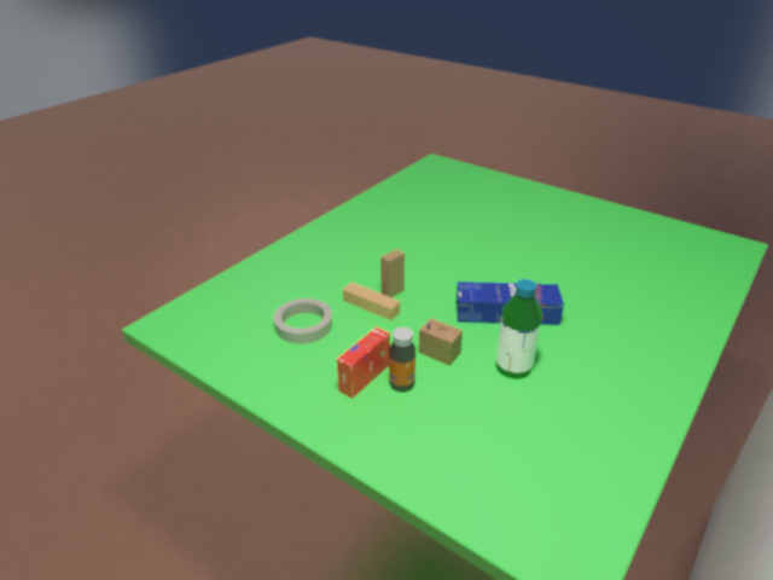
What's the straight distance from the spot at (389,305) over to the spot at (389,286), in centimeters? 5.7 cm.
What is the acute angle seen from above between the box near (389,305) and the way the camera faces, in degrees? 55 deg.
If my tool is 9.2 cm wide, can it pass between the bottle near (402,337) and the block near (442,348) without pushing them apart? No.
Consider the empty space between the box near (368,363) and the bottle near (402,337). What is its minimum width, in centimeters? 1.9 cm.
